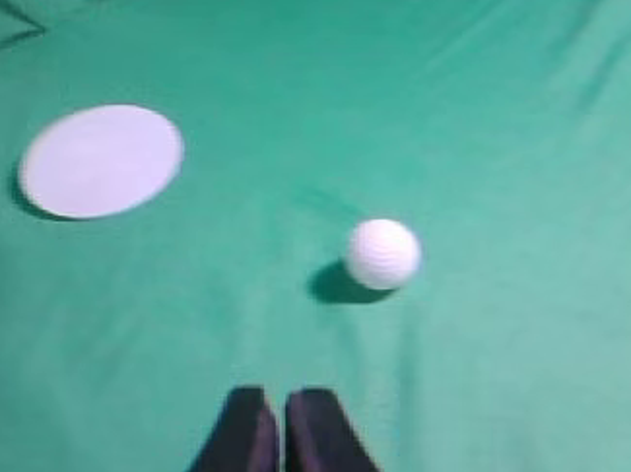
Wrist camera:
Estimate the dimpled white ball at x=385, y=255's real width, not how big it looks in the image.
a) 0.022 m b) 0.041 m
b
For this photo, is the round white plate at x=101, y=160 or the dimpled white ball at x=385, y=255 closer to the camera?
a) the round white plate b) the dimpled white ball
b
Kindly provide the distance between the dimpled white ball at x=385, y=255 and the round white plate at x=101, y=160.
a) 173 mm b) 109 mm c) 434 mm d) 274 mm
d
